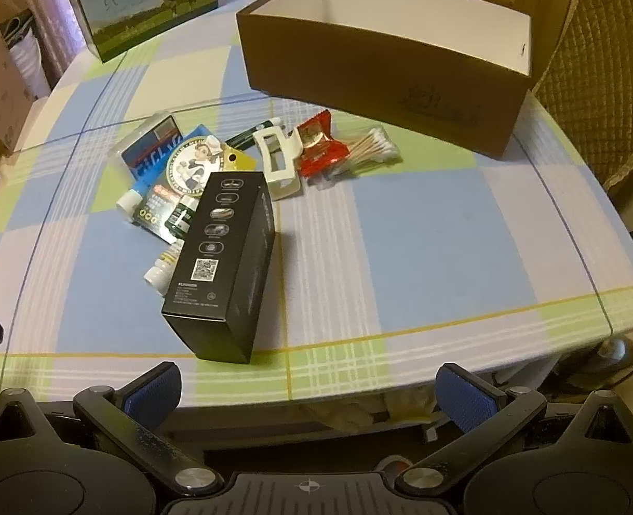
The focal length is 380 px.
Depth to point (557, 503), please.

1.7 inches

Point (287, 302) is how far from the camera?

12.5 inches

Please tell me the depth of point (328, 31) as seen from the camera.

14.6 inches

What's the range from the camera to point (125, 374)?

11.2 inches

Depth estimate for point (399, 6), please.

20.3 inches

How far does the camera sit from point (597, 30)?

24.7 inches

